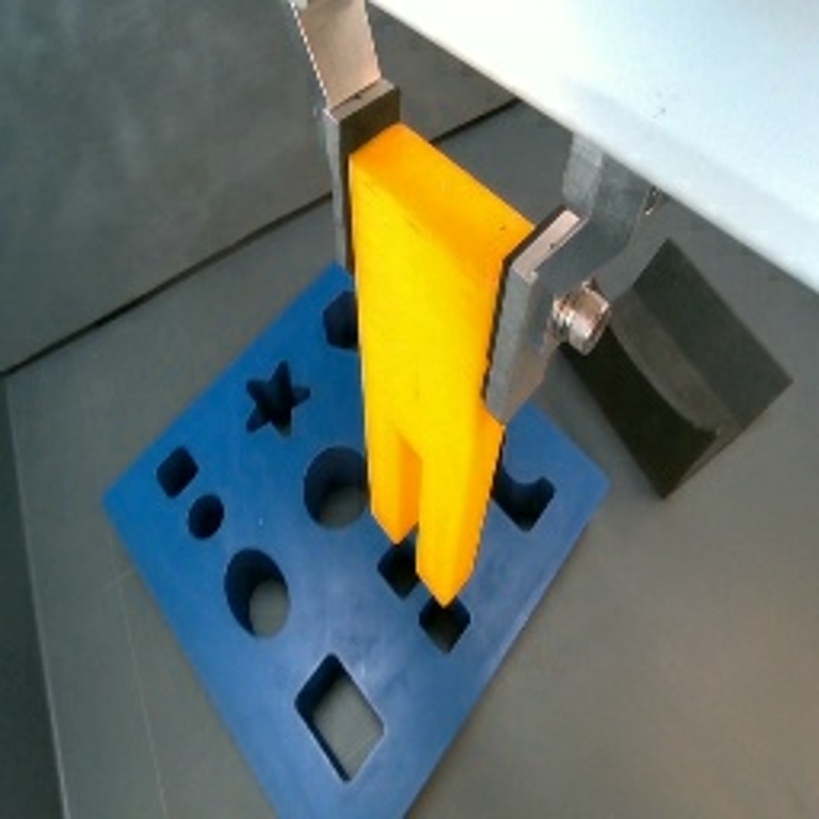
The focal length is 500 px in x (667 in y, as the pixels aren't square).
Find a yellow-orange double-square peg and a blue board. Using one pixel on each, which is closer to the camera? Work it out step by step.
Yellow-orange double-square peg: at (430, 244), depth ≈ 12.5 cm
Blue board: at (241, 497), depth ≈ 31.2 cm
Compare the depths: 12.5 < 31.2
Answer: yellow-orange double-square peg
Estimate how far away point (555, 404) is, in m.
0.388
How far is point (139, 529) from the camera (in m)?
0.307
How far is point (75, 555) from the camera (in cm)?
35.4
